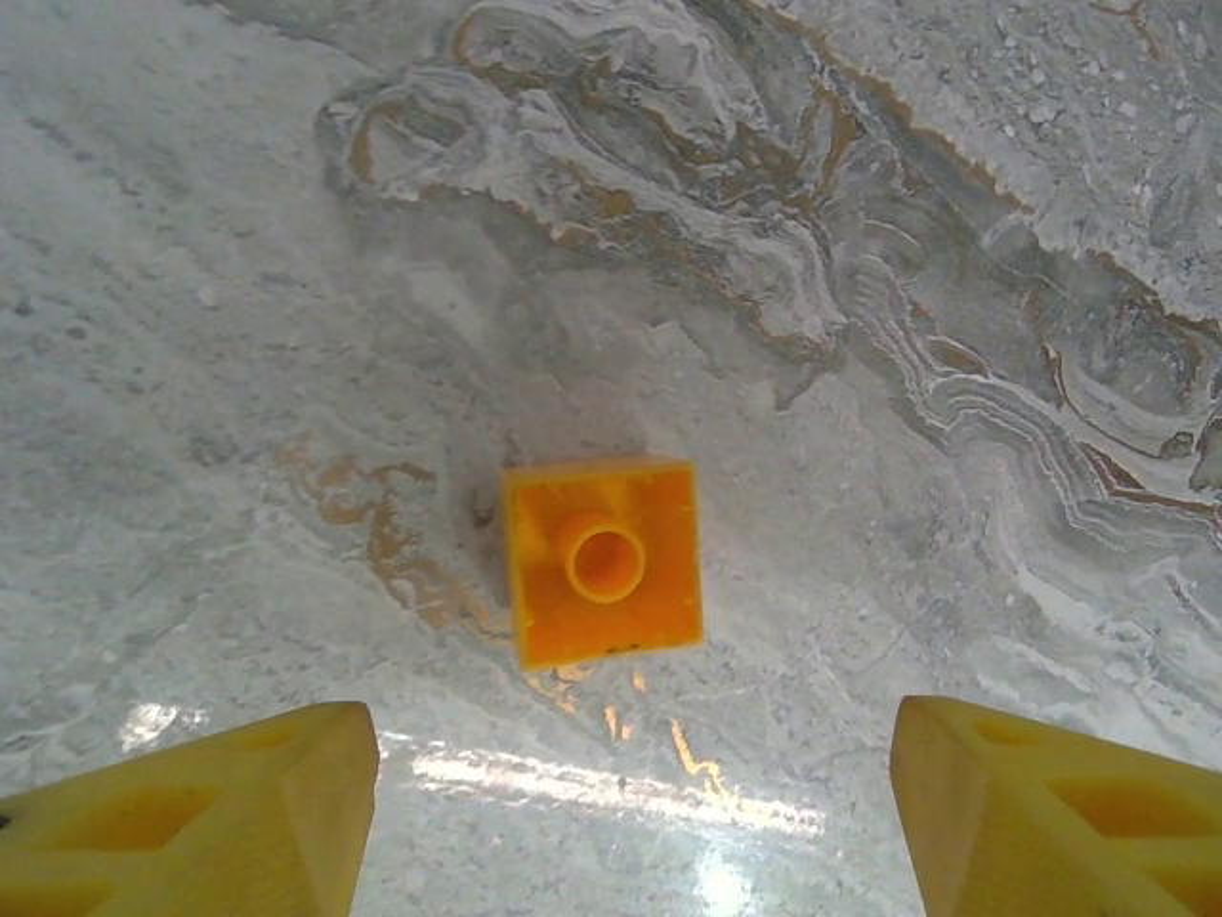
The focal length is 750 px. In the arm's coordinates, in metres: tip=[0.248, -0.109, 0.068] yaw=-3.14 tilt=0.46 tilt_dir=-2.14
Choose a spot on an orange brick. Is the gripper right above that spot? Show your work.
Orange brick: pixel (604, 560)
Where the gripper would land: (580, 659)
Offset right in the picture ≈ 0.005 m
Offset up in the picture ≈ 0.015 m
Picture right, in the arm's axes = (cos(yaw), sin(yaw)) = (cos(-3.14), sin(-3.14)) = (-1.000, -0.002)
Picture up, in the arm's axes = (-sin(yaw), cos(yaw)) = (0.002, -1.000)
Move = offset right × picture right + offset up × picture up = 0.005 × (-1.000, -0.002) + 0.015 × (0.002, -1.000) = (-0.005, -0.015) m
New position = tip + move = (0.248, -0.109) + (-0.005, -0.015) = (0.243, -0.124) m
Length of the move = √((-0.005)² + (-0.015)²) = 0.016 m
Lined up (within 0.02 m)? 0.016 < 0.02, so yes
